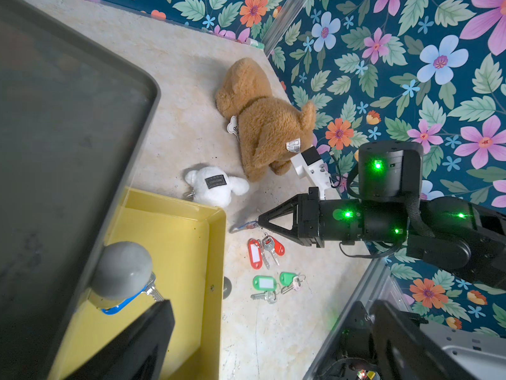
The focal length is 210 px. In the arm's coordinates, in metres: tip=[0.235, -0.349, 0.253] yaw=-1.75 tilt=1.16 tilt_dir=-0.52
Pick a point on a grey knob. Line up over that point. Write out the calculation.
Grey knob: pixel (121, 269)
Spot straight below the gripper: (153, 328)
Error right in the image ≈ -0.060 m
Error up in the image ≈ 0.019 m
Image right, in the arm's axes = (cos(yaw), sin(yaw)) = (cos(-1.75), sin(-1.75)) = (-0.178, -0.984)
Image up, in the arm's axes = (-sin(yaw), cos(yaw)) = (0.984, -0.178)
Move = error right * image right + error up * image up = -0.060 * (-0.178, -0.984) + 0.019 * (0.984, -0.178) = (0.029, 0.056) m
New position = tip + move = (0.235, -0.349) + (0.029, 0.056) = (0.264, -0.293) m
Distance to move = sqrt(0.029^2 + 0.056^2) = 0.063 m
Lined up already (within 0.02 m)? 0.063 >= 0.02, so no
